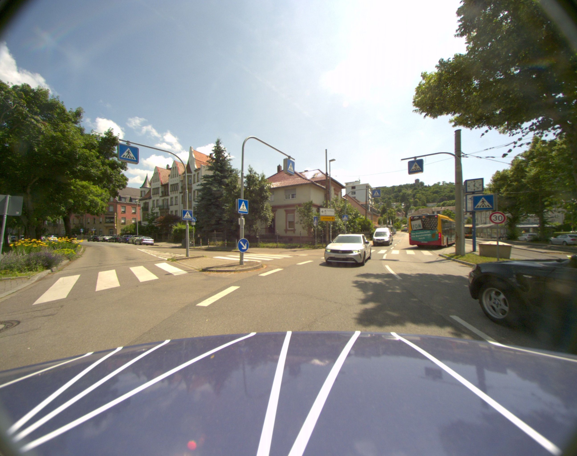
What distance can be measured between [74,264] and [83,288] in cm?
767

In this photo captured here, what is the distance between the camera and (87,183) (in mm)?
19279

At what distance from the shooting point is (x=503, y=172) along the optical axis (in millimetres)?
30965

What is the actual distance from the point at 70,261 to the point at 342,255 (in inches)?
637

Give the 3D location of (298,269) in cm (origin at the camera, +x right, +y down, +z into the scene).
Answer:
(39, 173, 891)

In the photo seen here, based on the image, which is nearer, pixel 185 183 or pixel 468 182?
pixel 468 182

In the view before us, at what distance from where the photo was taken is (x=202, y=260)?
1215 centimetres

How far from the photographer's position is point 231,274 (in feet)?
24.7

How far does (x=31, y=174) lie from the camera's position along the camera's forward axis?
12.7 metres

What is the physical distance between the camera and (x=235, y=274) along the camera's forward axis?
24.9 ft

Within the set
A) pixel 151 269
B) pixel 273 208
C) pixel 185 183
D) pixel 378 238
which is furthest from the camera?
pixel 185 183

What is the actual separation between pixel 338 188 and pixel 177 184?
123ft

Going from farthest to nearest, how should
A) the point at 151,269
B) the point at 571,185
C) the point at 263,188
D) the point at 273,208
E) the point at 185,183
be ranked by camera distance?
the point at 185,183 → the point at 273,208 → the point at 263,188 → the point at 151,269 → the point at 571,185

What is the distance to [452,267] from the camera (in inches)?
362

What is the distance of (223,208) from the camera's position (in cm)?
2586

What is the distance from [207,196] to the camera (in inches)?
1036

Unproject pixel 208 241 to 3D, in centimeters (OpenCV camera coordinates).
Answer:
(-1040, 141, 2609)

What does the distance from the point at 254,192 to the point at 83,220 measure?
75242 millimetres

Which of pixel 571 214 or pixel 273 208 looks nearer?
pixel 571 214

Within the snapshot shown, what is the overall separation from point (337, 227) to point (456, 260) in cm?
1299

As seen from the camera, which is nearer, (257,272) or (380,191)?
(257,272)

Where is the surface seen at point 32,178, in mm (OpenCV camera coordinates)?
(-16872, -3412, 13310)

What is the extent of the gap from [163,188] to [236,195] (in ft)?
133
